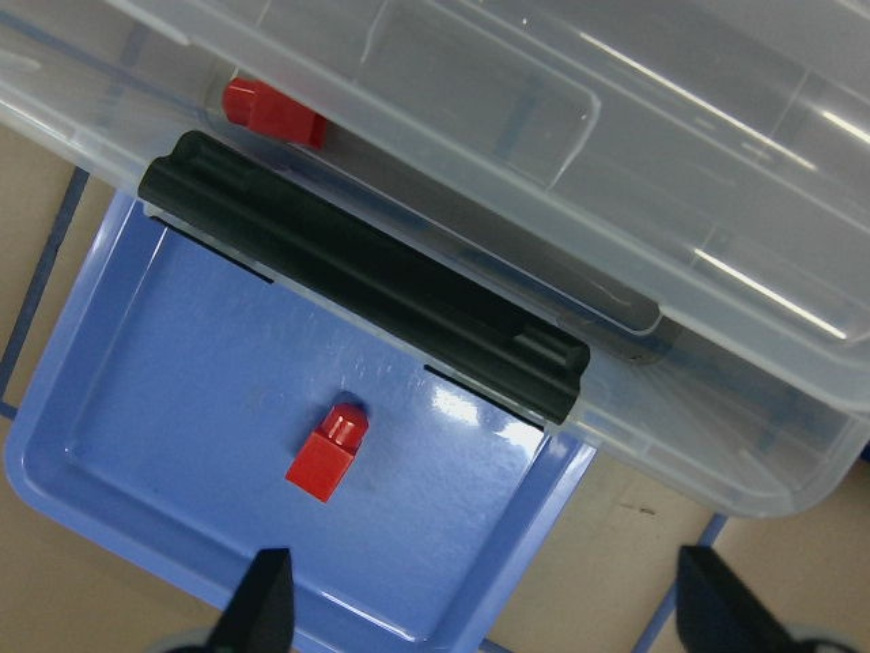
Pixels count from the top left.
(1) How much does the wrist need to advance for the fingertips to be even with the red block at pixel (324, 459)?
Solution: 23.1 centimeters.
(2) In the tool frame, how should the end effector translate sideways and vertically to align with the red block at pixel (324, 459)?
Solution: Left: 8.4 centimeters and down: 4.9 centimeters.
